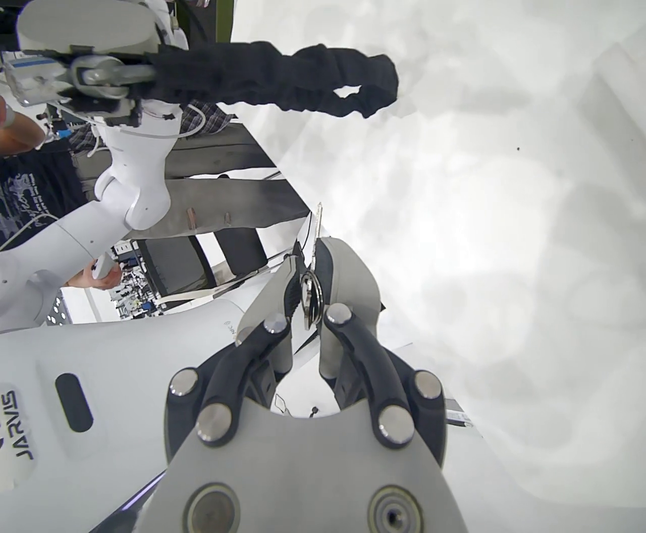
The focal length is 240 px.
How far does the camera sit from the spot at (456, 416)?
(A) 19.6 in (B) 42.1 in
(B) 42.1 in

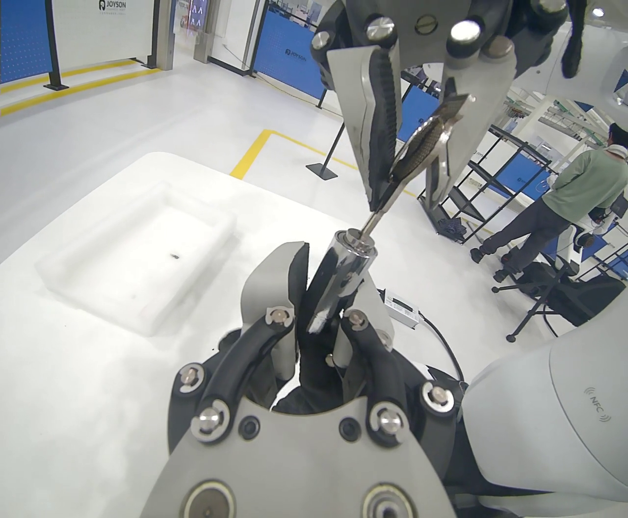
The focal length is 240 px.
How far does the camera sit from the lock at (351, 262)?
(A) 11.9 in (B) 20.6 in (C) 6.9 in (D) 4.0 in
(D) 4.0 in

